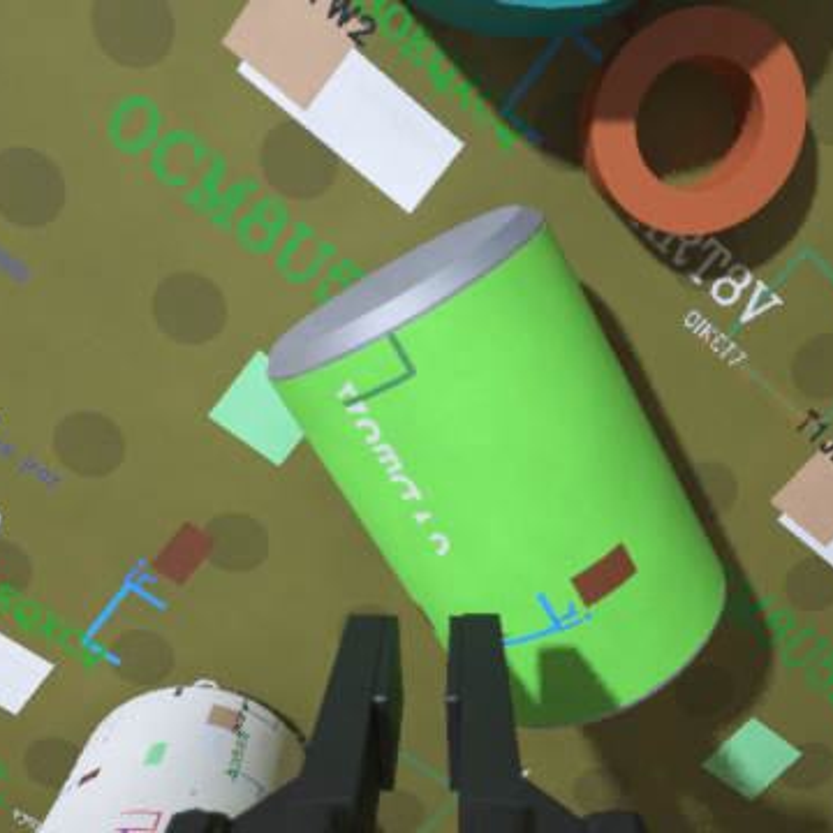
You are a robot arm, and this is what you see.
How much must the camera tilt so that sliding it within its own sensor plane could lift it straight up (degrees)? about 72 degrees
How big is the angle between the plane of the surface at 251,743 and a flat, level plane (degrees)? about 90 degrees
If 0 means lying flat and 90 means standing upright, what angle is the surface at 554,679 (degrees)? about 17 degrees
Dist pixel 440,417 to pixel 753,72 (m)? about 0.12 m
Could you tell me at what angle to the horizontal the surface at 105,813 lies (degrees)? about 90 degrees
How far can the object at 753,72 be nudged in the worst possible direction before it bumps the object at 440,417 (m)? about 0.02 m
